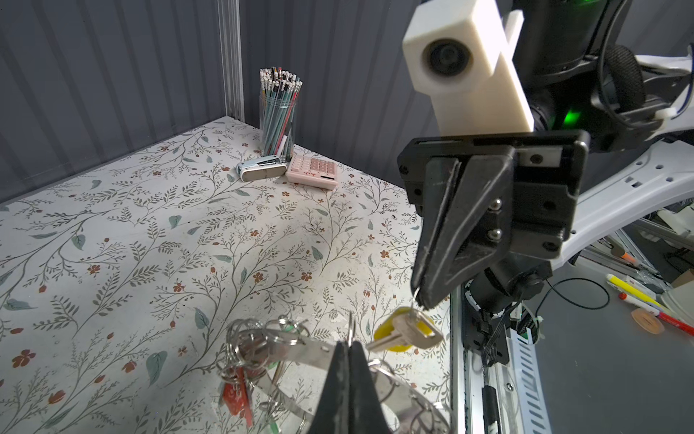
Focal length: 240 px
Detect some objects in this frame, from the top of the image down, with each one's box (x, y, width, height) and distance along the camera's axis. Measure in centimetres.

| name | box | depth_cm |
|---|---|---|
| clear pencil cup | [260, 93, 36, 69] | 55.4 |
| pink calculator | [286, 155, 52, 35] | 58.3 |

